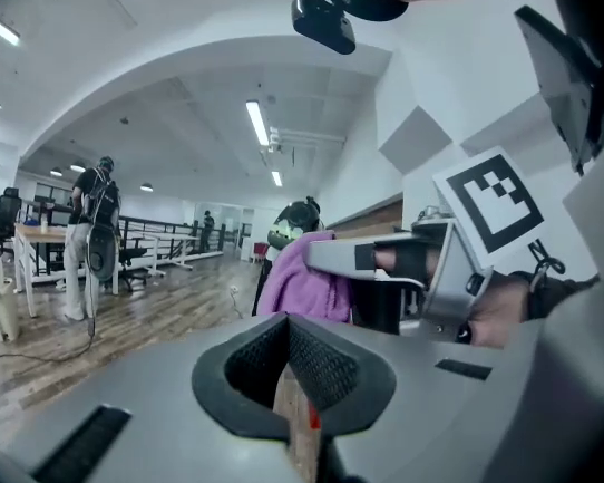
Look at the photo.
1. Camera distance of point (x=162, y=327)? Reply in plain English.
That's 4.7 feet.
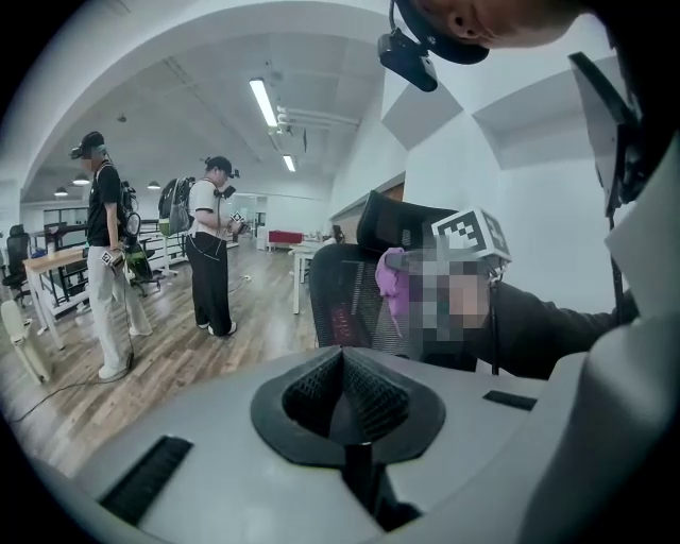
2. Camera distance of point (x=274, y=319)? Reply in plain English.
That's 6.2 feet.
